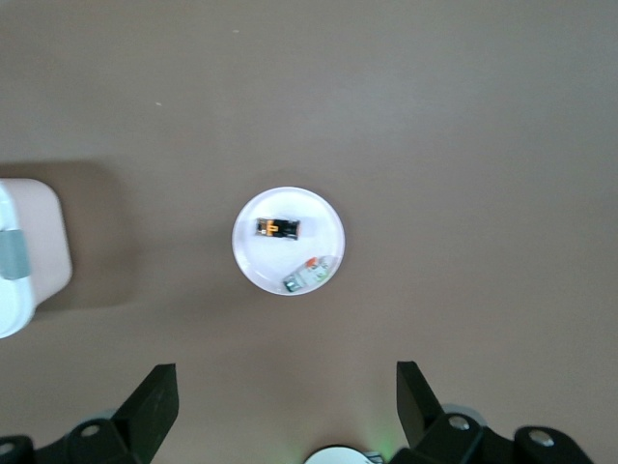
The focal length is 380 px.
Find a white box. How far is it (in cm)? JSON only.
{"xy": [29, 251], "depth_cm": 52.3}
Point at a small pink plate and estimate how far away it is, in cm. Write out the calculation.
Location: (249, 261)
Endpoints: (232, 241), (345, 241)
Size in pixels = 345 − 232 = 113 px
True size ≈ 19.0 cm
Depth = focal length × true size / size in pixels = 380 × 19.0 / 113 = 63.9 cm
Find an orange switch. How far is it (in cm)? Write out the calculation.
Location: (274, 228)
Endpoints: (257, 226), (298, 230)
Size in pixels = √((298 − 257)² + (230 − 226)²) = 41 px
True size ≈ 6.6 cm
Depth = focal length × true size / size in pixels = 380 × 6.6 / 41 = 61.2 cm
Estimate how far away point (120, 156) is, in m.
0.61
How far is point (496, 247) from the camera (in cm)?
64.2
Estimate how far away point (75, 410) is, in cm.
70.5
